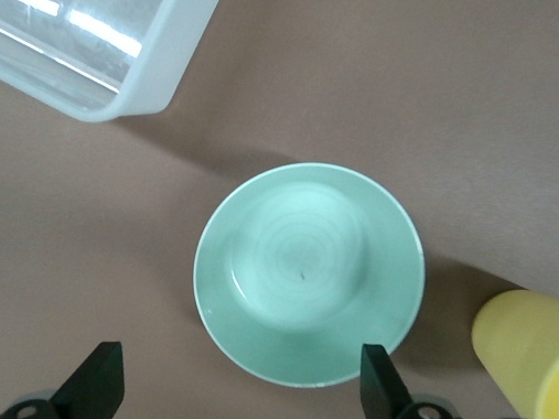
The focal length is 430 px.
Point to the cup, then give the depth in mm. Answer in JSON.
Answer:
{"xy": [545, 366], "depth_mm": 206}

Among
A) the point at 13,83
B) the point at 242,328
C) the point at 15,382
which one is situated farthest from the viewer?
the point at 15,382

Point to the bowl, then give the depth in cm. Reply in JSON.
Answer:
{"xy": [309, 271], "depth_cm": 26.5}

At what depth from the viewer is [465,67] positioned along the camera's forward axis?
25.2 cm

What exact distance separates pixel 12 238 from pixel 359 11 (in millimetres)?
246

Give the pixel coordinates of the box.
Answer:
[172,62]

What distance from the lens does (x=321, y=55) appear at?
0.247 meters

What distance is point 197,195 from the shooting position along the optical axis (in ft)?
0.839

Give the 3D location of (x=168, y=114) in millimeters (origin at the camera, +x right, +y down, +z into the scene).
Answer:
(-65, -56, 248)

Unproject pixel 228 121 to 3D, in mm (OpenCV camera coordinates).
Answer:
(-30, -51, 250)

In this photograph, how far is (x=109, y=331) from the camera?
0.869 ft

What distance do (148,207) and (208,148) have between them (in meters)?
0.051

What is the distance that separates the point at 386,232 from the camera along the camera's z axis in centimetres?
24.8

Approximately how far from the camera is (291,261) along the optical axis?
0.866 feet

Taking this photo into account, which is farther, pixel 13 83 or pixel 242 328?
pixel 242 328

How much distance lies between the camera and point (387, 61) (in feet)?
0.818

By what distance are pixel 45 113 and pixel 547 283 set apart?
0.325 metres

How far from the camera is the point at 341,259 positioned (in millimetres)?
265

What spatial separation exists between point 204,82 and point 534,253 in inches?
9.00

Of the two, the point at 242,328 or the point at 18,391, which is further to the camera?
the point at 18,391
